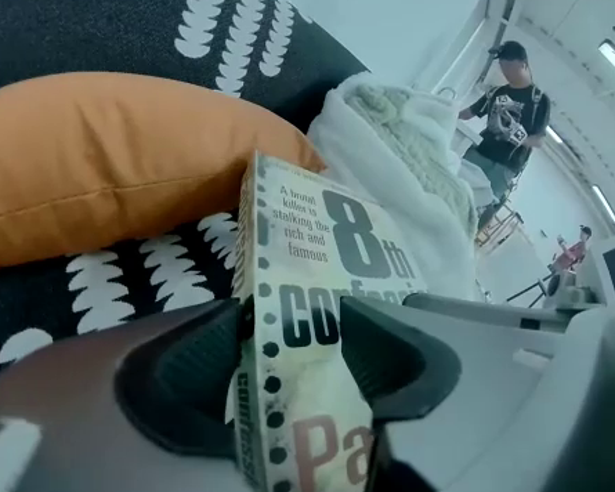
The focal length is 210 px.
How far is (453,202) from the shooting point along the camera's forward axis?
347mm

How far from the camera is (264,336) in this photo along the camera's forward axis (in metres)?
0.090

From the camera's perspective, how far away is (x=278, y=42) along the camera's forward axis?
0.224 meters

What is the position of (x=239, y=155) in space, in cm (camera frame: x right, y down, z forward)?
(-5.8, -7.7, 16.1)

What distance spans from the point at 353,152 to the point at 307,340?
254 millimetres

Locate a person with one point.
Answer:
(505, 125)

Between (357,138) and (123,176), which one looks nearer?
(123,176)

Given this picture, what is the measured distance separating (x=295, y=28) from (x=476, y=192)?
0.682 m

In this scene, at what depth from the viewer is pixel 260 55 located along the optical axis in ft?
0.726

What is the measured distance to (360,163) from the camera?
26.7 cm

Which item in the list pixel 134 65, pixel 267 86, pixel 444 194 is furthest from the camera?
pixel 444 194

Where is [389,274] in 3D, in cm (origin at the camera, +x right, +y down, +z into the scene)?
(5.7, 2.1, 14.5)

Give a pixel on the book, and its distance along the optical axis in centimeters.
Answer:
(319,263), 12.0 centimeters

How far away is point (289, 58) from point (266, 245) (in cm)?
34.6

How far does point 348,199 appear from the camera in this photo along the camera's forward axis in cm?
15.9

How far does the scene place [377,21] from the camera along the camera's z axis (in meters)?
0.384

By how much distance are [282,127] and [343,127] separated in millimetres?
133

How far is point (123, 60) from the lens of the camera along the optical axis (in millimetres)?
108

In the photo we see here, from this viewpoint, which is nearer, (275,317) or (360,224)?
(275,317)
